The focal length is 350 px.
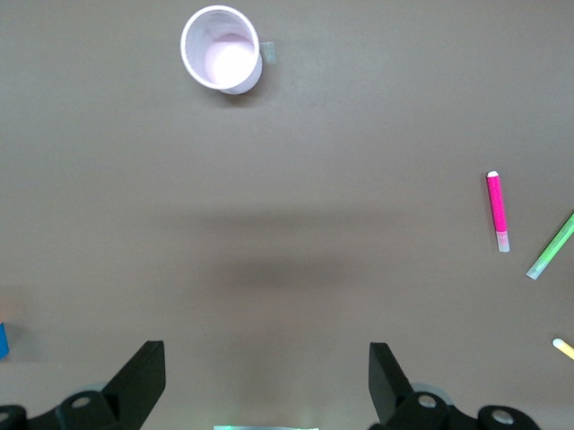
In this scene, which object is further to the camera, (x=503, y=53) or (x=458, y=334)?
(x=458, y=334)

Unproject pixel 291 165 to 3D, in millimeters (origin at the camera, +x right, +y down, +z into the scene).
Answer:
(3, -81, 527)

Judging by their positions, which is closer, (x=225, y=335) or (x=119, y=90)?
(x=119, y=90)

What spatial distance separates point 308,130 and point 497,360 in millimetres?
520

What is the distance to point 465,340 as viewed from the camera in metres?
0.601

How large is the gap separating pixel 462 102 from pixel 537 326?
0.406 meters

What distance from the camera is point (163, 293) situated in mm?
584

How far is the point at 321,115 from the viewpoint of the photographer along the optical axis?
50.8 centimetres

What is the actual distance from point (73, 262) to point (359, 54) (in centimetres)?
55.4

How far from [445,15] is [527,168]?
257mm

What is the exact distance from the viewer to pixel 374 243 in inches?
21.94

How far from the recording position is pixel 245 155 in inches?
20.65

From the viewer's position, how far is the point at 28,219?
554 millimetres

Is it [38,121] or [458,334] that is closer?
[38,121]

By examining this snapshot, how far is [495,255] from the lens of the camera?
560mm

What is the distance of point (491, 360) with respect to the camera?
0.610 m

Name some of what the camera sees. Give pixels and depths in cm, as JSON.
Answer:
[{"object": "pink cup", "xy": [188, 44], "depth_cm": 41.9}]

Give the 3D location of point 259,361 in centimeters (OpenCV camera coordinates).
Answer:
(-5.4, 25.4, 61.6)
